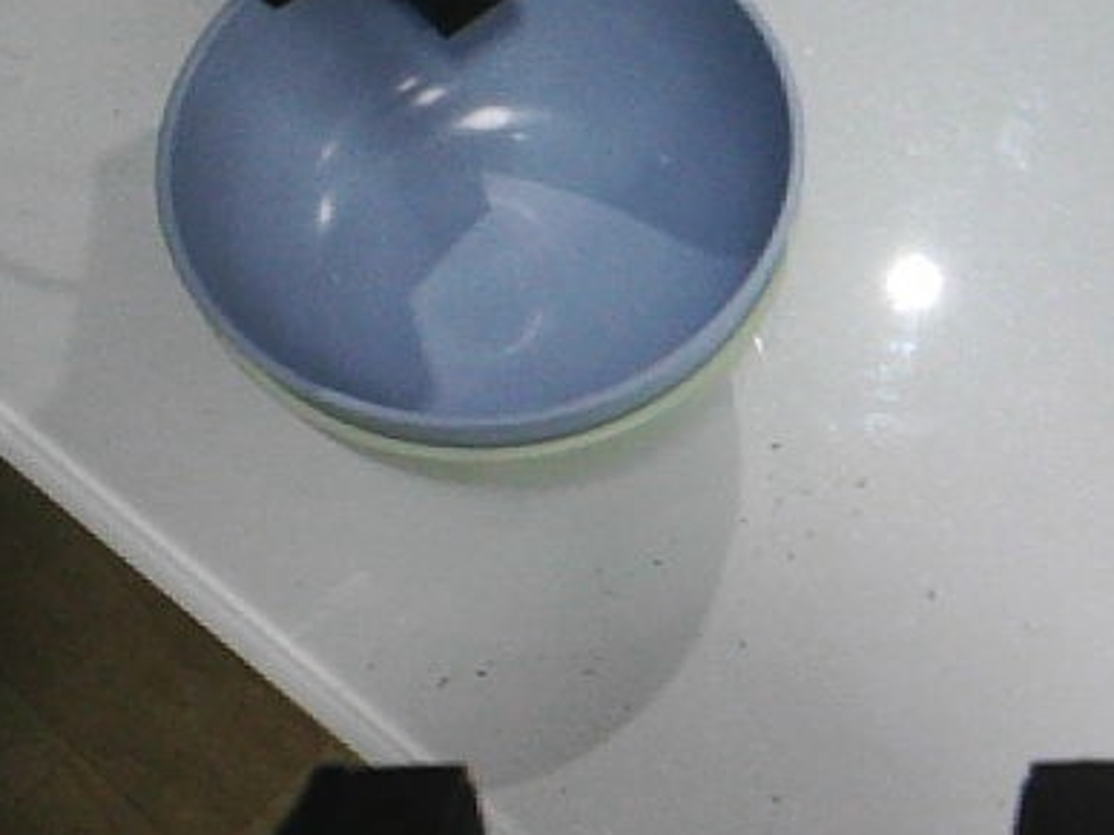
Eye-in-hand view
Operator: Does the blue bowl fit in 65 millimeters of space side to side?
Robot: no
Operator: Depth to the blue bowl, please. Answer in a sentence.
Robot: The range from the camera to the blue bowl is 359 millimeters.
